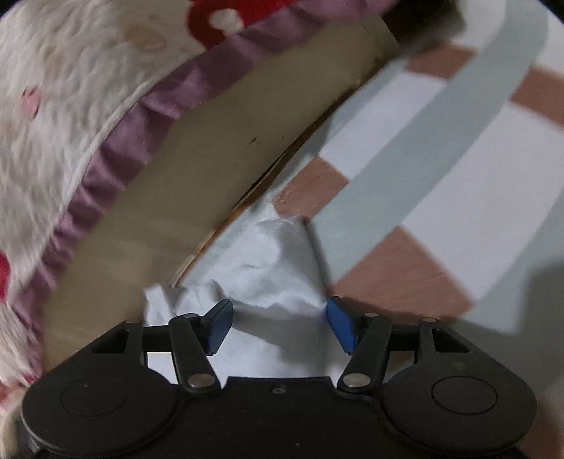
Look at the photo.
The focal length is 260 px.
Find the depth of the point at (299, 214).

8.5 inches

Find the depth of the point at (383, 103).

7.9 inches

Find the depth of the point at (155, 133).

7.8 inches

